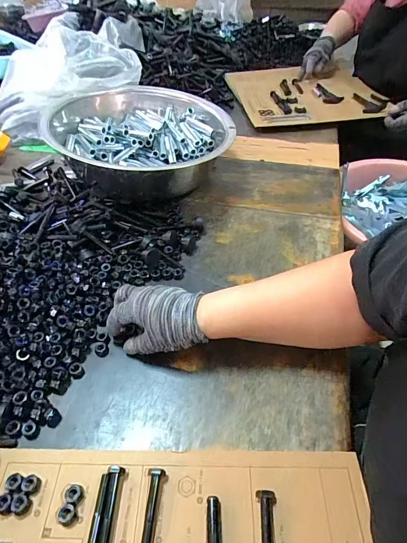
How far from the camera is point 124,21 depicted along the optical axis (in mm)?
920

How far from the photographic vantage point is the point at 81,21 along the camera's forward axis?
947 mm

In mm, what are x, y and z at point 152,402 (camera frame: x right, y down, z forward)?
(-59, 152, 401)

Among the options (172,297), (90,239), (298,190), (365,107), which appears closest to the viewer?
(172,297)

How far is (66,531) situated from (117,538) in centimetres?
4.8

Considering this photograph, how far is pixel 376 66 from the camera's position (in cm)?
105.4

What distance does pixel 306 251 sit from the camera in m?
0.562

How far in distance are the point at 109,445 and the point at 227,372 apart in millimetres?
154

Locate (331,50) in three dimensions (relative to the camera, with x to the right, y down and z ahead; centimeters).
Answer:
(39.5, -68.6, 106.9)

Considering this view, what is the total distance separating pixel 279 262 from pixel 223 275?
9.2 cm

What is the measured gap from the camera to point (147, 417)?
15.37 inches

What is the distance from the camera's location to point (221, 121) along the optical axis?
714 mm

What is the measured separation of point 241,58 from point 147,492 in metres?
1.255

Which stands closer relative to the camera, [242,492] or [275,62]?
[242,492]

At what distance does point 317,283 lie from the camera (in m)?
0.369

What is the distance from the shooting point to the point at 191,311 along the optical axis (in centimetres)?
38.8

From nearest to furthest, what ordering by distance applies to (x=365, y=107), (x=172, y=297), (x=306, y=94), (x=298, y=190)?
(x=172, y=297), (x=298, y=190), (x=365, y=107), (x=306, y=94)

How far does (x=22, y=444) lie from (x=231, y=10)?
1.695m

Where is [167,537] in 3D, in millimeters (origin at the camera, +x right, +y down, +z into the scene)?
(-33, 241, 312)

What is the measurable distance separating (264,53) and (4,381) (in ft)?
4.213

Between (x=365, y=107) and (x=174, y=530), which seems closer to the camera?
(x=174, y=530)

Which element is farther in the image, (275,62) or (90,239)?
(275,62)

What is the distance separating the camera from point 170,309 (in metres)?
0.390
